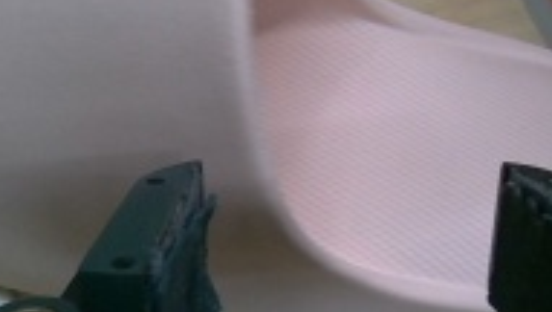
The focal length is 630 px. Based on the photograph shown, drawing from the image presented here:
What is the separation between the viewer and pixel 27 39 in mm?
121

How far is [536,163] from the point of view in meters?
0.16

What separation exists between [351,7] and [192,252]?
0.10 metres

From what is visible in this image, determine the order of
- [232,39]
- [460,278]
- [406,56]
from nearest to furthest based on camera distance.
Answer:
[232,39]
[460,278]
[406,56]

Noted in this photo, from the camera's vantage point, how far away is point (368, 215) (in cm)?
15.1

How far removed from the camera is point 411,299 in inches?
5.71

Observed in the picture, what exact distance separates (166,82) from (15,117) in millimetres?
33

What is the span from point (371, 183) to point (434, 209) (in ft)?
0.06

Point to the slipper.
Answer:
(371, 128)

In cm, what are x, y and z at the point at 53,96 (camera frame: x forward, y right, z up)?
(12.2, -4.2, 1.1)

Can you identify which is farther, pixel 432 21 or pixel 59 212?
pixel 432 21

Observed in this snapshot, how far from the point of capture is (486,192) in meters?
0.16

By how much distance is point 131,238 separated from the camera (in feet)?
0.26

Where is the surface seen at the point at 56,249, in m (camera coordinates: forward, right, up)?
(0.133, -0.047, -0.020)

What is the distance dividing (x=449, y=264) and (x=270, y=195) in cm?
6.1

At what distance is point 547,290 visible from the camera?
0.09 metres

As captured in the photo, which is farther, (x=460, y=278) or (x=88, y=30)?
(x=460, y=278)

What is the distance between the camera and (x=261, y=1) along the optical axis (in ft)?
0.56
